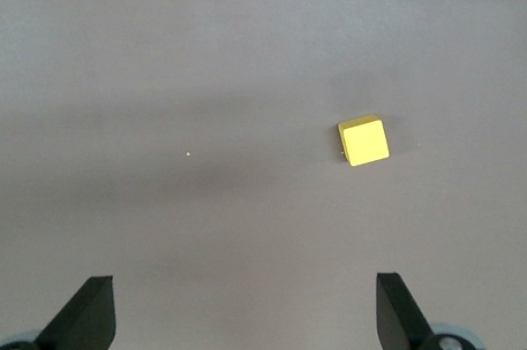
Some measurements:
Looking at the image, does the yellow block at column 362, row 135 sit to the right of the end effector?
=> yes
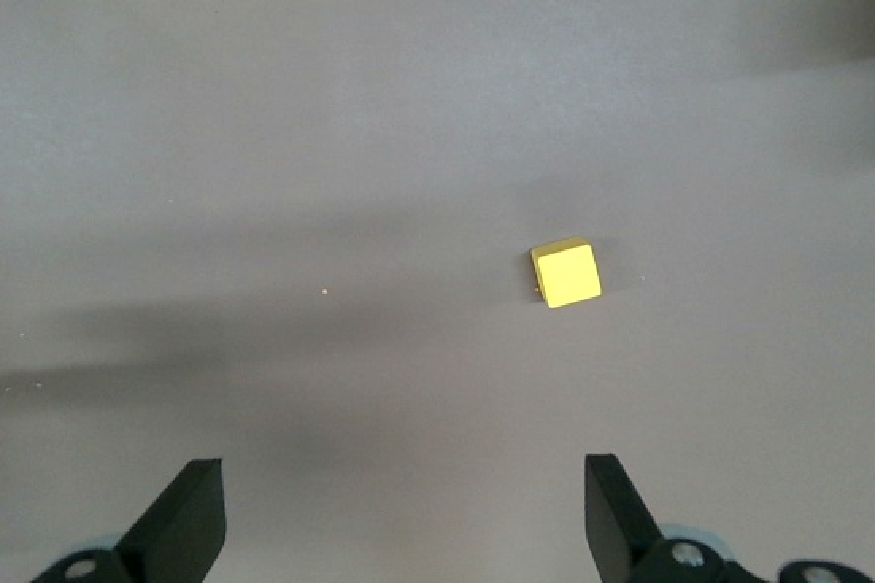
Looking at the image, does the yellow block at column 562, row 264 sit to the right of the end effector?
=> yes
